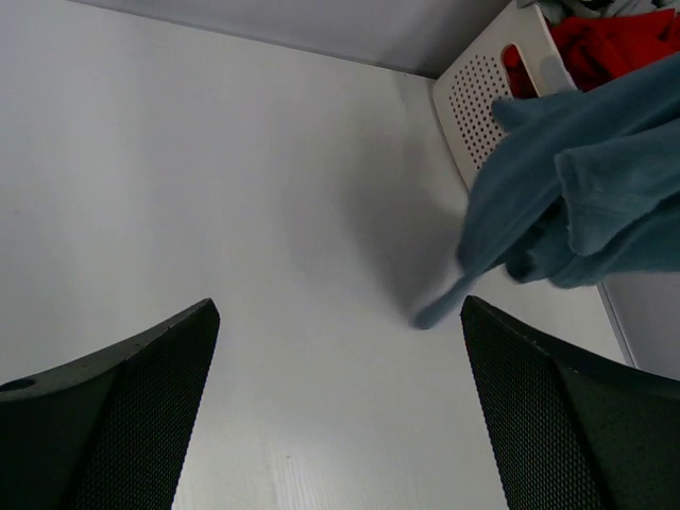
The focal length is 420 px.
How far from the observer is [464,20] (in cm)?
59.2

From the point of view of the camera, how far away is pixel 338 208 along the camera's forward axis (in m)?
0.484

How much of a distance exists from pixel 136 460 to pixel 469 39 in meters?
0.705

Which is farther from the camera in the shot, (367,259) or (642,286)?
(642,286)

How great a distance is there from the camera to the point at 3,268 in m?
0.310

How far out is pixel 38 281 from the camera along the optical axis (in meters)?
0.318

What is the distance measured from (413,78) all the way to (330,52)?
0.138 metres

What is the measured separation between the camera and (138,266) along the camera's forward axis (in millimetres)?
357

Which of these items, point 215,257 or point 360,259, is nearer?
point 215,257

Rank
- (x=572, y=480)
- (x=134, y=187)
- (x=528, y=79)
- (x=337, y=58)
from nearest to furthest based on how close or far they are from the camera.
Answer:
(x=572, y=480), (x=134, y=187), (x=528, y=79), (x=337, y=58)

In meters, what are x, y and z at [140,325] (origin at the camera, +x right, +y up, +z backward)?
(-0.169, -0.056, -0.344)

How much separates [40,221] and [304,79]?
0.338 m

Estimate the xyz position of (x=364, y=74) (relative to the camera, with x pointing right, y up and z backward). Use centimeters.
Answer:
(3.0, 25.9, -58.4)

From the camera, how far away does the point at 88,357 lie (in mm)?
95

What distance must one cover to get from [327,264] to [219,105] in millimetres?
209

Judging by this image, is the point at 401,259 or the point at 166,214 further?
the point at 401,259

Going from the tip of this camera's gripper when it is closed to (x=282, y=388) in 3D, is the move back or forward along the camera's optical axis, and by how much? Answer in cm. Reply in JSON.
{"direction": "forward", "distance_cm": 23.5}

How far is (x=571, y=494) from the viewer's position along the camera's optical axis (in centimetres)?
8.2

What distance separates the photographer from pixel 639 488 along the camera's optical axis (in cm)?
6.6

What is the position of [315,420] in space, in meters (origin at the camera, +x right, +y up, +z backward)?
(-0.027, -0.152, -0.390)

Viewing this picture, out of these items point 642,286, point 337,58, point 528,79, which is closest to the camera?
point 528,79

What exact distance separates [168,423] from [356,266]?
368 mm

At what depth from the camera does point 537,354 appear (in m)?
0.095

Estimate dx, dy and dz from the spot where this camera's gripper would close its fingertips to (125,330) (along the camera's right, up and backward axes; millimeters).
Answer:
(-176, -42, -187)

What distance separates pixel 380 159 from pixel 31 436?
1.694 feet

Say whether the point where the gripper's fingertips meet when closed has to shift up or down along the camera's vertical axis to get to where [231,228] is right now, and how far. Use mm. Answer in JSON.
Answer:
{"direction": "up", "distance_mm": 47}

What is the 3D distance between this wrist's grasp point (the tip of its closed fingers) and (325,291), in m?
0.292
